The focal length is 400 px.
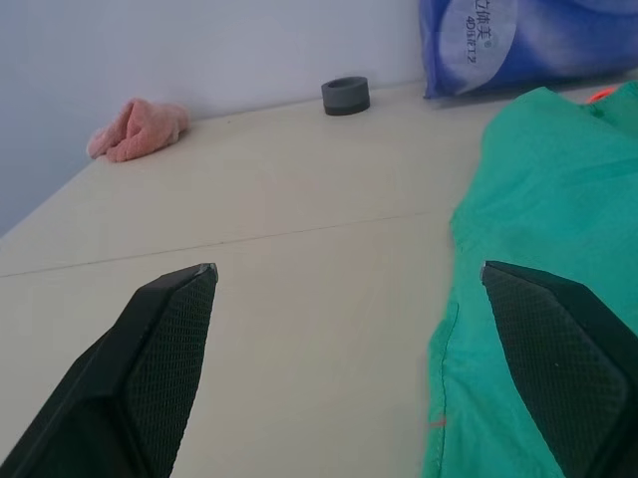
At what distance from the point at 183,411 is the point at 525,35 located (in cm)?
49.7

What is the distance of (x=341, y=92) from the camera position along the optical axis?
50.3cm

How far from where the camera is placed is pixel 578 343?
6.6cm

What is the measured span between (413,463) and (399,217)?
174 mm

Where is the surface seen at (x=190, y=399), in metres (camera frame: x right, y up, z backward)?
(-0.028, -0.034, -0.083)

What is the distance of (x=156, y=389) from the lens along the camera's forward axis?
2.66 inches

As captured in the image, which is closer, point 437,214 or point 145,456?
point 145,456

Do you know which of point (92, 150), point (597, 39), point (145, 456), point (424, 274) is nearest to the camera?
point (145, 456)

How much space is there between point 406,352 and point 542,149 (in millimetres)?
154

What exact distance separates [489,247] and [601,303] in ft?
0.504

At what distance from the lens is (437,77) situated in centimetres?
44.6

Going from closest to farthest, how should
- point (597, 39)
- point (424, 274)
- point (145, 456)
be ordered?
1. point (145, 456)
2. point (424, 274)
3. point (597, 39)

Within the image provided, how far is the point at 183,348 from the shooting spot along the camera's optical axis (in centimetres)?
8.1

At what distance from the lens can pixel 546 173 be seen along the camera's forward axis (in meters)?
0.222

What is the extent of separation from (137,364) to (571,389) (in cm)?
7.4

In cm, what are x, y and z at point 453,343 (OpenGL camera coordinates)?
(6.1, -4.7, -17.9)

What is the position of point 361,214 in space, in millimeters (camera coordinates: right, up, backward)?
(31, 19, -295)

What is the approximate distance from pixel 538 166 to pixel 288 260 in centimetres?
16.4

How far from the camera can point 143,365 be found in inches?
2.47

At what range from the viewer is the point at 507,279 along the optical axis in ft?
0.294

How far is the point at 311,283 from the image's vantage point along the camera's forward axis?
23.7 centimetres

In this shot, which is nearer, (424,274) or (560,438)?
(560,438)

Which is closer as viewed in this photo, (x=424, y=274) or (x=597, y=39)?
(x=424, y=274)
